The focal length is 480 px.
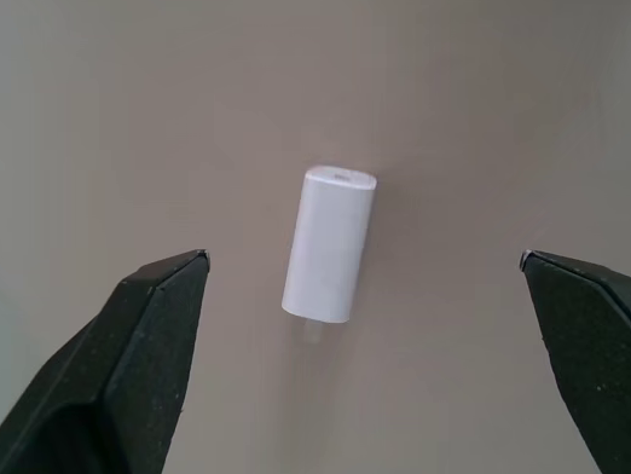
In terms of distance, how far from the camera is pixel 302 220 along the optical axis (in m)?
0.173

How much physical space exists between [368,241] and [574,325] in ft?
0.350

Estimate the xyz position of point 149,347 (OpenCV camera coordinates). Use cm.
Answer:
(-2.4, 1.6, 7.0)

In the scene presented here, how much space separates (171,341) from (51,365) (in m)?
0.019

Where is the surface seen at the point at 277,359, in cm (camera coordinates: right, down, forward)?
(-1.6, 5.3, 20.8)

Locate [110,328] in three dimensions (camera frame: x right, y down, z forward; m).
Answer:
(-0.029, 0.013, 0.067)

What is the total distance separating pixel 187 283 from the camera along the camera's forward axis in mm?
90

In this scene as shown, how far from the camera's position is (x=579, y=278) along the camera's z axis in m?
0.081

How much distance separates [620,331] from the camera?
7.0cm

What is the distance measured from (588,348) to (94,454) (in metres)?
0.077

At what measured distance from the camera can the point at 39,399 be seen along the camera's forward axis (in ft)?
0.196

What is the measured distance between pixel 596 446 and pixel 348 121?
0.441 ft

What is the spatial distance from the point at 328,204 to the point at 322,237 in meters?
0.012

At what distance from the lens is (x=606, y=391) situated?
7.4 centimetres

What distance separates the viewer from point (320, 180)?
167mm

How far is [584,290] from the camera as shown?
0.079 metres

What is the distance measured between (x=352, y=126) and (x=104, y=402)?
143 millimetres

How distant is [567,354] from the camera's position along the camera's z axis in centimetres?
8.5
